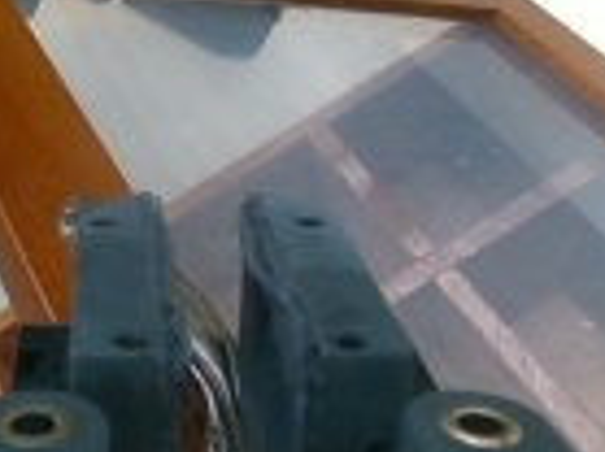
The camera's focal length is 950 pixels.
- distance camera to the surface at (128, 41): 210 millimetres
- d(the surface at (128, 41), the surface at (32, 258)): 84 millimetres
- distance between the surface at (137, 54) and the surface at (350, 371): 142 millimetres
